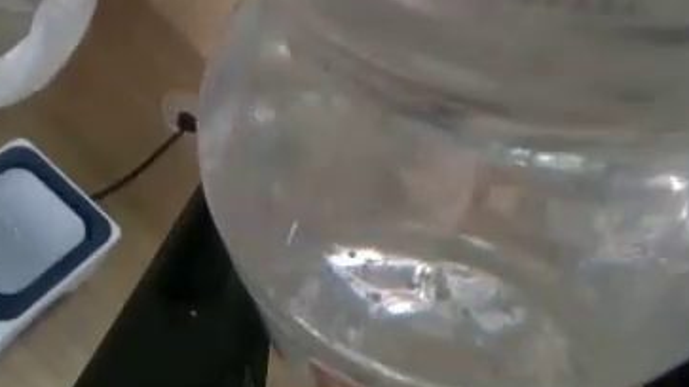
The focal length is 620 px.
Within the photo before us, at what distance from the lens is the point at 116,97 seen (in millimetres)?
528

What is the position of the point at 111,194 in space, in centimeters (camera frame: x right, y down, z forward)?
(-17.8, -0.1, 48.2)

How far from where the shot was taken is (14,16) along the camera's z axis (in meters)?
0.450

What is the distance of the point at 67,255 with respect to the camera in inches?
14.71

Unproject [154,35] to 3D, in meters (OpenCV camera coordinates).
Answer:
(-0.181, -0.152, 0.589)

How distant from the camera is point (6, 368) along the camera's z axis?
1.263 feet

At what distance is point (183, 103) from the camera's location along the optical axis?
57.0 cm

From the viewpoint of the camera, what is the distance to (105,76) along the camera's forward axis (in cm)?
53.2

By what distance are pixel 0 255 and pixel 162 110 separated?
0.736 feet

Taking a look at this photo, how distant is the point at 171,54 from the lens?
59.2 centimetres

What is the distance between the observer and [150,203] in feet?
1.633
